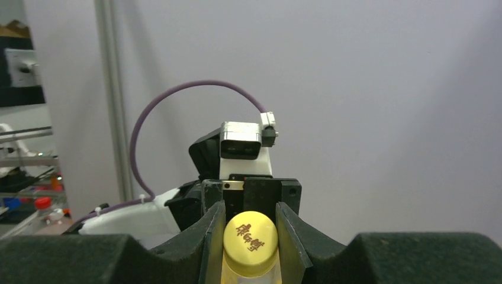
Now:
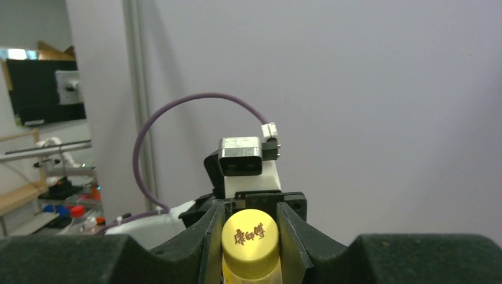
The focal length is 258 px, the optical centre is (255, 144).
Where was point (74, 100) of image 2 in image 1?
[30, 82]
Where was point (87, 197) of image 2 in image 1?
[46, 188]
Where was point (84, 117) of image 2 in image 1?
[43, 102]
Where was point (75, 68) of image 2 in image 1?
[31, 47]
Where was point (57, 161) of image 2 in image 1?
[11, 150]
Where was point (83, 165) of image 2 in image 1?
[40, 154]
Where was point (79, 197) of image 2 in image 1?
[36, 189]
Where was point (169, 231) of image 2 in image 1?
[155, 219]
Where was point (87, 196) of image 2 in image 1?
[45, 188]
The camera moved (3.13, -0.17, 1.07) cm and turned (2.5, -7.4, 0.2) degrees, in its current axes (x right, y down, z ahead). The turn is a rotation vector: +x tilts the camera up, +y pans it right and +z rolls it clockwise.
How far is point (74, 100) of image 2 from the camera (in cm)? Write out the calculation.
Same point in image 1: (30, 82)
Lens distortion: small
With the camera's turn undone = (30, 82) rotated by (-2.5, 7.4, -0.2) degrees = (84, 100)
Parallax in x = 84 − 74 = 10 px
Pixels from centre = 84 − 255 = -171 px
Depth = (focal length × move right − pixels from centre × move ahead) ÷ parallax = (258 × 3.13 − (-171) × 1.07) ÷ 10 = (807.54 − (-182.97)) ÷ 10 = 990.51 ÷ 10 = 99.1 cm
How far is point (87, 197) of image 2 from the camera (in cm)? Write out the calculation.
Same point in image 1: (46, 188)
Lens distortion: small
With the camera's turn undone = (46, 188) rotated by (-2.5, 7.4, -0.2) degrees = (95, 196)
Parallax in x = 95 − 87 = 8 px, too small to triangulate
Depth ≈ 140.8 cm
